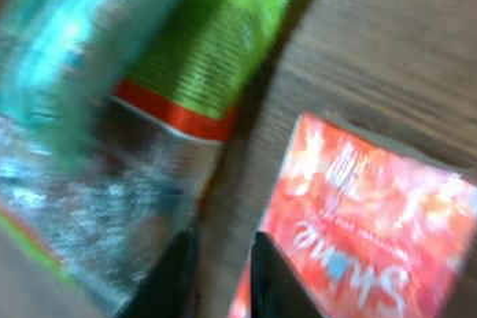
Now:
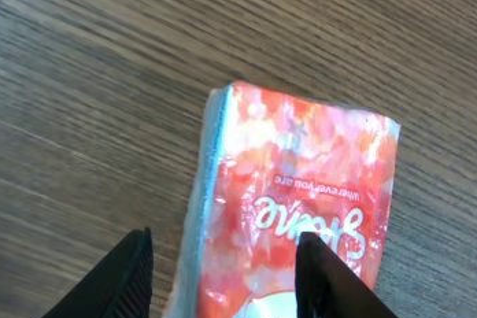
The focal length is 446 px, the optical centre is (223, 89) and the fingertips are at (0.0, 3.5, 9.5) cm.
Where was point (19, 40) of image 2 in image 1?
[295, 97]
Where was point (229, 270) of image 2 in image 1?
out of view
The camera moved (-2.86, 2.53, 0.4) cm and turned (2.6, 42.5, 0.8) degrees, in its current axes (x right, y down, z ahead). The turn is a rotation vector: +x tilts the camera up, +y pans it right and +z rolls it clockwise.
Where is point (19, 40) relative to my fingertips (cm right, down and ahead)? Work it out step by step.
In image 1: (295, 97)
Lens distortion: small
With the camera's turn undone = (295, 97) rotated by (-2.6, -42.5, -0.8) degrees = (-70, 123)
Shift in x = -70 - 19 = -89 px
Pixels from centre = -70 - 223 = -293 px
Depth = (focal length * move right - pixels from centre * move ahead) / shift = (446 * (-2.86) - (-293) * 0.4) / (-89) = (-1275.56 - (-117.2)) / (-89) = -1158.36 / (-89) = 13.0 cm
Right of the camera = (x - centre x) * depth / focal length = (19 - 223) * 13.0 / 446 = -5.9 cm
Down from the camera = (y - centre y) * depth / focal length = (40 - 89) * 13.0 / 446 = -1.4 cm
From the fingertips = (right, down, depth) - fingertips = (-5.9, -1.4, 13.0) - (0.0, 3.5, 9.5) = (-5.9, -4.9, 3.5) cm
Between the fingers? no
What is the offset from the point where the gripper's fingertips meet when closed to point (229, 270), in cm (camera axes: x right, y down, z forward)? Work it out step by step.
In image 1: out of view, so can't triangulate
Depth ~ 10.8 cm
Right of the camera = (x - centre x) * depth / focal length = (229 - 223) * 10.8 / 446 = 0.1 cm
Down from the camera = (y - centre y) * depth / focal length = (270 - 89) * 10.8 / 446 = 4.4 cm
From the fingertips = (right, down, depth) - fingertips = (0.1, 4.4, 10.8) - (0.0, 3.5, 9.5) = (0.1, 0.9, 1.3) cm
Between the fingers? maybe
